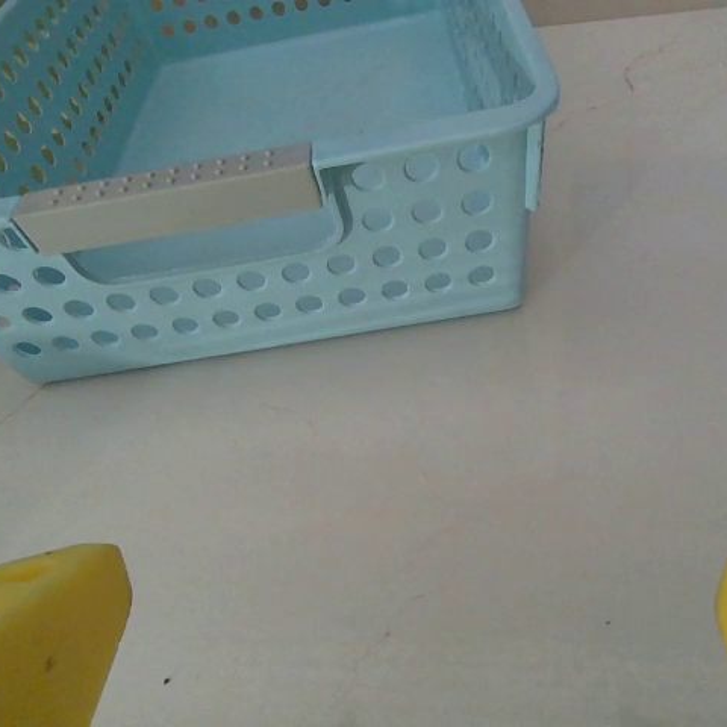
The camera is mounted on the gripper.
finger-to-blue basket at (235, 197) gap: 10.7 cm
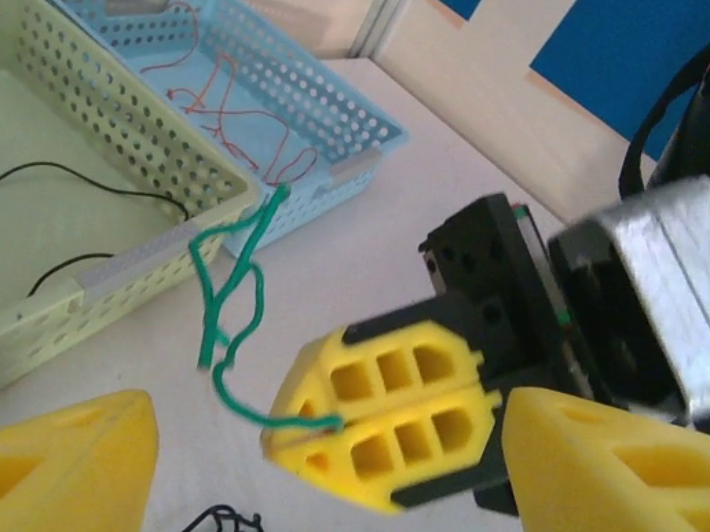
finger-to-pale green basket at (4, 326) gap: 19.3 cm
